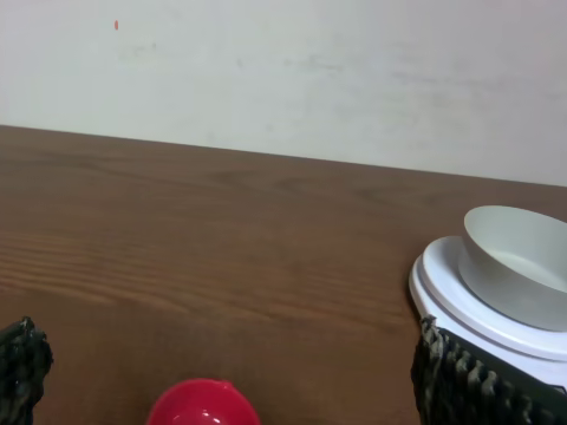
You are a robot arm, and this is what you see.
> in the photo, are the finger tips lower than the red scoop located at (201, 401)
no
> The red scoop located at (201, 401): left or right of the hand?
left
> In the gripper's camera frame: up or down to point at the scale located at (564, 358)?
down
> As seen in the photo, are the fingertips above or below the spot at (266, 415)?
above
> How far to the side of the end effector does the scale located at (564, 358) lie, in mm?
right by 239 millimetres
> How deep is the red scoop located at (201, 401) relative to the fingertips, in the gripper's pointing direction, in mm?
roughly 82 millimetres
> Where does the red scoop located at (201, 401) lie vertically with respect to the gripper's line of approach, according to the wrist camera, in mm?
down by 127 millimetres
